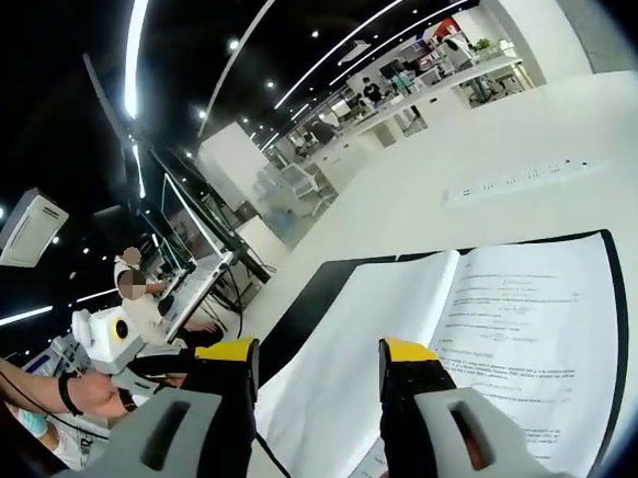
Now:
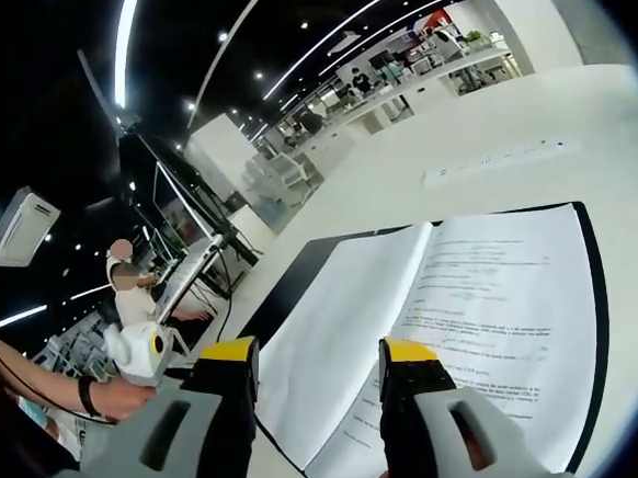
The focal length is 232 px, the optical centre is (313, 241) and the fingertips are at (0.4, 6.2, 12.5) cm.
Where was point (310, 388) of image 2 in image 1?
[329, 425]
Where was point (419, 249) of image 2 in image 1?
[446, 281]
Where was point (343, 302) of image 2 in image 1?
[364, 333]
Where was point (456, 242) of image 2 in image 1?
[486, 276]
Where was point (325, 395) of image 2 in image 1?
[343, 433]
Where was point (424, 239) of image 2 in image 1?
[451, 270]
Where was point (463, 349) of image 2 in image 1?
[490, 393]
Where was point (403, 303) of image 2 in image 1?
[430, 341]
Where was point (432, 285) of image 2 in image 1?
[461, 324]
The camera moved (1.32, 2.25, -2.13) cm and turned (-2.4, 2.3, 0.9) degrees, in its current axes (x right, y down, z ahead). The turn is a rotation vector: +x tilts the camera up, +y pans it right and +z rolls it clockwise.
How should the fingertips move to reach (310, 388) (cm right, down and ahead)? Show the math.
Match in image 1: (329, 425)
Lens distortion: too large to triangulate
Depth by eye ≈ 20.1 cm
Right of the camera ≈ -0.3 cm
Down from the camera ≈ 14.9 cm
From the fingertips = (right, down, depth) - fingertips = (-0.3, 14.9, 20.1) - (0.4, 6.2, 12.5) = (-0.7, 8.7, 7.6) cm
Would the fingertips close on that exact spot? no
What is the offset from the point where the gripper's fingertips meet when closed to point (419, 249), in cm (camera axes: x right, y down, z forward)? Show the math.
Match in image 1: (446, 281)
Lens distortion: too large to triangulate
Depth by eye ≈ 24.7 cm
Right of the camera ≈ 12.1 cm
Down from the camera ≈ 0.9 cm
From the fingertips = (right, down, depth) - fingertips = (12.1, 0.9, 24.7) - (0.4, 6.2, 12.5) = (11.7, -5.3, 12.2) cm
Would the fingertips close on that exact spot? no
